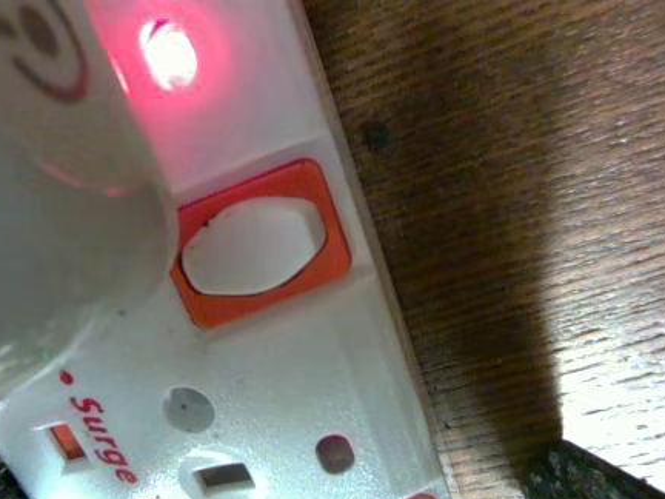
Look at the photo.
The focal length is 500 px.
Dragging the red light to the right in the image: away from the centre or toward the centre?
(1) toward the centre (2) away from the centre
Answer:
1
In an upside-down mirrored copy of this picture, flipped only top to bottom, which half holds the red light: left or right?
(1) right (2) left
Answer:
2
